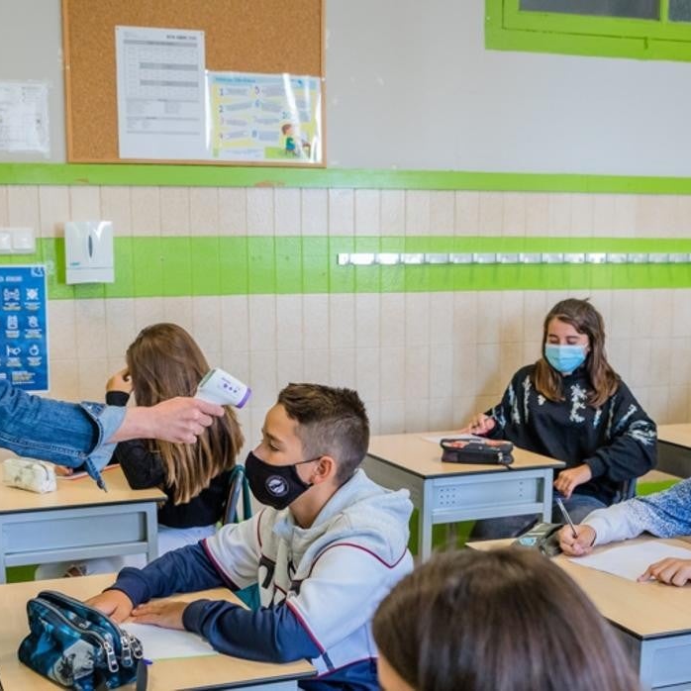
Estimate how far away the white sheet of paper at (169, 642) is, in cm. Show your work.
Endpoints: (127, 631), (212, 646)
Real size ≈ 16.4 cm
Apparent size = √((212 - 127)² + (646 - 631)²) = 86 px
Focal length ≈ 870 px
Distance from the camera = focal length · real size / apparent size = 870 · 16.4 / 86 = 165.9 cm
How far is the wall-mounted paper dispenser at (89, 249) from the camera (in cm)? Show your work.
Endpoints: (88, 220), (88, 284)
Real size ≈ 24.8 cm
Apparent size = 284 - 220 = 64 px
Distance from the camera = focal length · real size / apparent size = 870 · 24.8 / 64 = 337.1 cm
